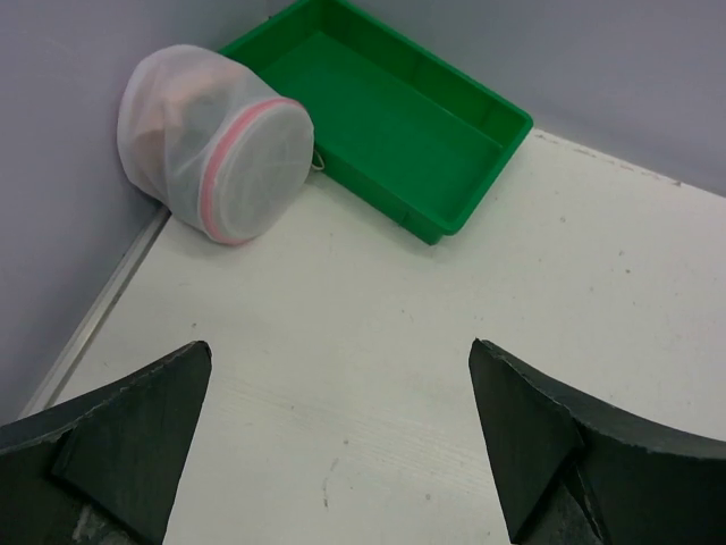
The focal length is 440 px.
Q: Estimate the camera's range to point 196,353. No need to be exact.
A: Around 14 cm
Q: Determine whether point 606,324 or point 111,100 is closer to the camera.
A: Point 111,100
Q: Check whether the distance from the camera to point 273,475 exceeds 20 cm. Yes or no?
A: Yes
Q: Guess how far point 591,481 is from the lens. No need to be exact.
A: Around 7 cm
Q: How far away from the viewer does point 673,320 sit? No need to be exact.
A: Around 56 cm
